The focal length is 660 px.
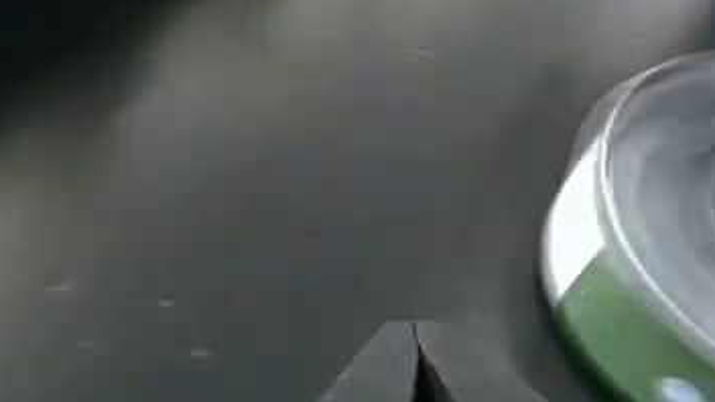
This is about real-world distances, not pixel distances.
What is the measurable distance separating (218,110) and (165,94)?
0.016m

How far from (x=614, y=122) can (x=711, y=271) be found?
0.036 metres

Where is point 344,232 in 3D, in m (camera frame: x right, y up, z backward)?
(-0.003, -0.008, -0.166)

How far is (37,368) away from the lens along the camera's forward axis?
14.1cm

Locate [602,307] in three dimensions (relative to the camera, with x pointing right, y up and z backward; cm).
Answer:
(5.0, -2.2, -13.3)

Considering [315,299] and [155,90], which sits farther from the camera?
[155,90]

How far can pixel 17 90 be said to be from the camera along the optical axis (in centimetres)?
18.6

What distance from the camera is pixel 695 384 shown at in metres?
0.123

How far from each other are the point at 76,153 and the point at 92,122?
11mm

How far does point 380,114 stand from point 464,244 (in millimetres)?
47

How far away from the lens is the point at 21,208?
0.538 ft

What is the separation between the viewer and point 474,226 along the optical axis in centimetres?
16.9

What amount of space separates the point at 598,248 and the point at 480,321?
0.116ft

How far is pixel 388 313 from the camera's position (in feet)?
0.504

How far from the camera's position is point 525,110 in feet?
0.634

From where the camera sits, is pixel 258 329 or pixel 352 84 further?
pixel 352 84

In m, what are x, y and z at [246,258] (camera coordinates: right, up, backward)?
(-0.027, -0.014, -0.160)

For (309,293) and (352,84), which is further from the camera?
(352,84)

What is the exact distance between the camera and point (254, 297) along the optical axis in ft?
0.506

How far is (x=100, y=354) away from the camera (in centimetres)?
14.4
